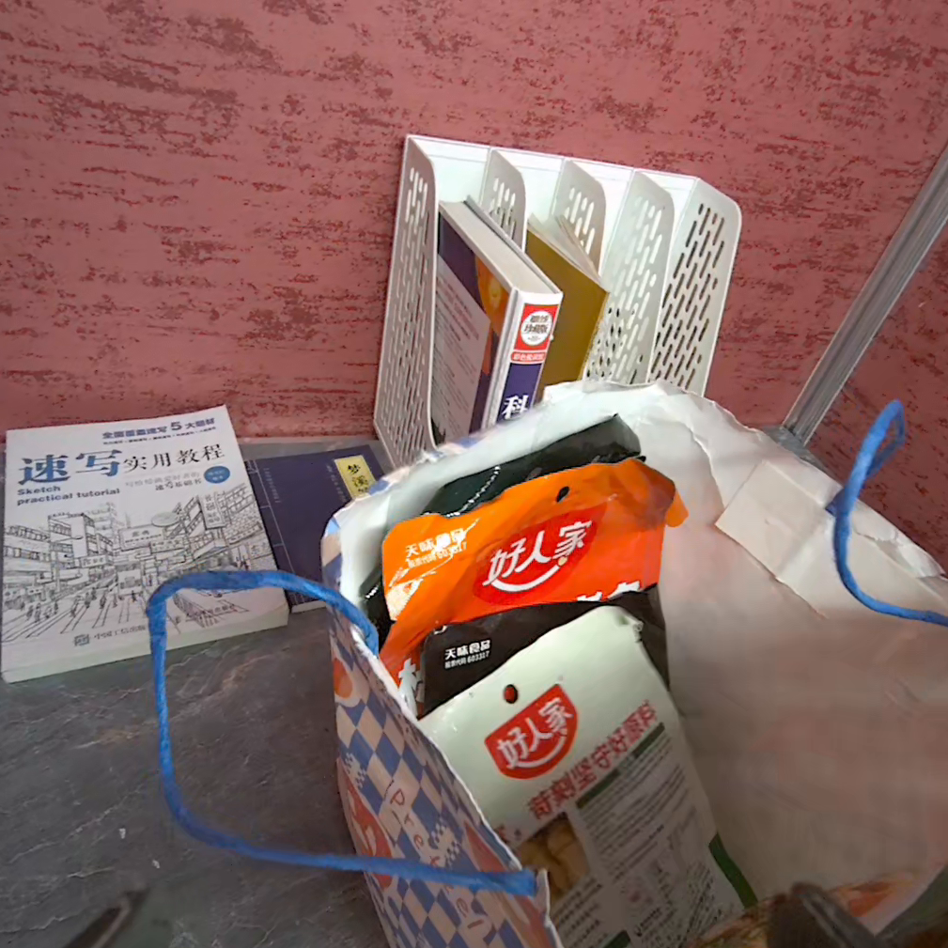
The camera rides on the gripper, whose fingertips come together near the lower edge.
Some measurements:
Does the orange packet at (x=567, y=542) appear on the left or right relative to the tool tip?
Right
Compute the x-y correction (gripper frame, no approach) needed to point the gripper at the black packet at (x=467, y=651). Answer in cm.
Left by 0.1 centimetres / down by 8.0 centimetres
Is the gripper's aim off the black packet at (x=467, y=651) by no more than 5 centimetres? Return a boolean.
False
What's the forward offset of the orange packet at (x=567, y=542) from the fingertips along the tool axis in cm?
22.9 centimetres
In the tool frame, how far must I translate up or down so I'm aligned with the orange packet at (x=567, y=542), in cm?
Down by 5.0 centimetres
